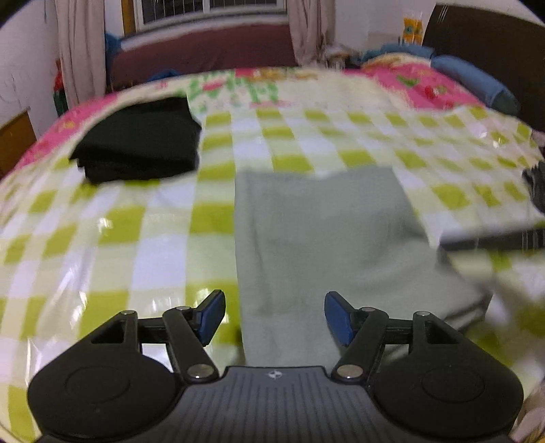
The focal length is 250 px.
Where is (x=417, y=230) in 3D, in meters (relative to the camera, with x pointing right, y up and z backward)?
(0.144, 0.007, -0.227)

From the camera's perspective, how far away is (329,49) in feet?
5.516

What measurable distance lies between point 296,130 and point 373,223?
0.300m

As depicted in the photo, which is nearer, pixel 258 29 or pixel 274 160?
pixel 274 160

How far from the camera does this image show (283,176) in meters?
0.250

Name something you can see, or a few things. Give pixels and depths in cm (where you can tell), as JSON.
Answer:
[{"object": "checked bed cover", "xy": [136, 238], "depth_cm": 24.2}, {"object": "folded black garment", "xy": [139, 146], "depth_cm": 32.6}, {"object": "grey-green folded pants", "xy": [324, 232], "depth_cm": 21.4}, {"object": "dark headboard", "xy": [483, 34]}]

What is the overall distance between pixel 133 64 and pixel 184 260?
221.3 cm

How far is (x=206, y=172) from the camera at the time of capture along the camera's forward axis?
355mm

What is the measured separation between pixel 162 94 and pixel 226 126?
20.73 inches

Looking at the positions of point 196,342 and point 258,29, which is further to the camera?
point 258,29

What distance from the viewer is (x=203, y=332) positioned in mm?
99

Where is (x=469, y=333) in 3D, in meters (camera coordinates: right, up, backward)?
(0.168, -0.082, -0.159)

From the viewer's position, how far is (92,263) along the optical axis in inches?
8.65

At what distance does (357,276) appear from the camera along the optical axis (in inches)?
7.54

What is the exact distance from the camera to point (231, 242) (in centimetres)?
24.1

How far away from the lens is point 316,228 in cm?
21.5

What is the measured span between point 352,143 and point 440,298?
326 mm

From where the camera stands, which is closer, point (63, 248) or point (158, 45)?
point (63, 248)
